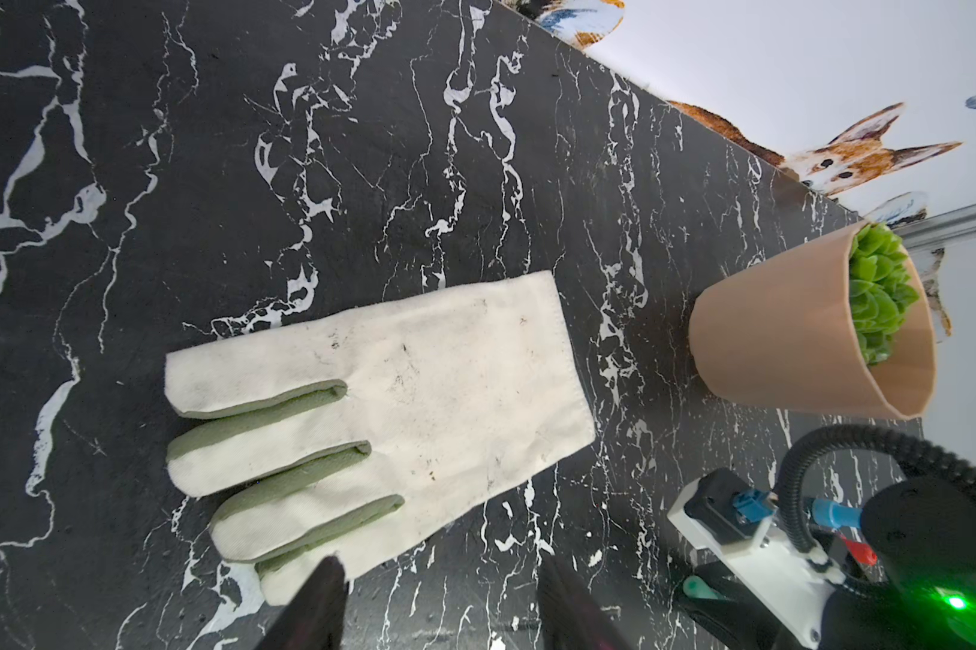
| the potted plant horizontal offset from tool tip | Right: 25.4 cm. |
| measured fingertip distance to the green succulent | 36.3 cm. |
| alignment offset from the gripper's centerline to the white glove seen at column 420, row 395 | Left: 1.6 cm / down: 4.6 cm. |
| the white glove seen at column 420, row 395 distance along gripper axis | 14.7 cm. |
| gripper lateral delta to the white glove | Left: 1.6 cm. |
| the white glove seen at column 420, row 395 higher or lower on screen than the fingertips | Higher. |
